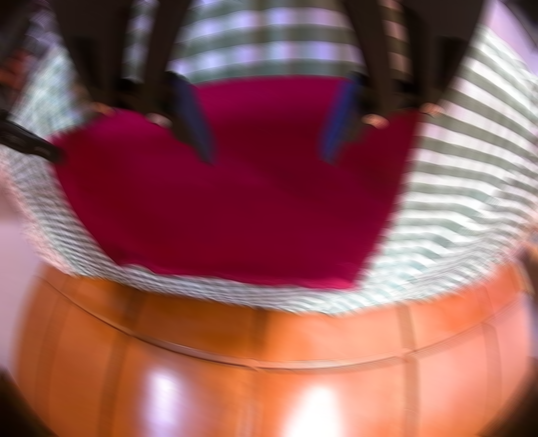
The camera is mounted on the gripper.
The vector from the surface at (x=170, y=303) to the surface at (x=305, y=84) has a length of 23.8 inches.
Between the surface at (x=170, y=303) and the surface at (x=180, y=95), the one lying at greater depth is the surface at (x=170, y=303).
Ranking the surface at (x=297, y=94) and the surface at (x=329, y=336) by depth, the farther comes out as the surface at (x=329, y=336).
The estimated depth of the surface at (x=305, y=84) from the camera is 5.2 inches.
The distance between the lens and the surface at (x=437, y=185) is 7.3 inches.
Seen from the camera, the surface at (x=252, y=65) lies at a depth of 5.0 inches.
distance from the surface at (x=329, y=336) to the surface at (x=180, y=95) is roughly 21.4 inches
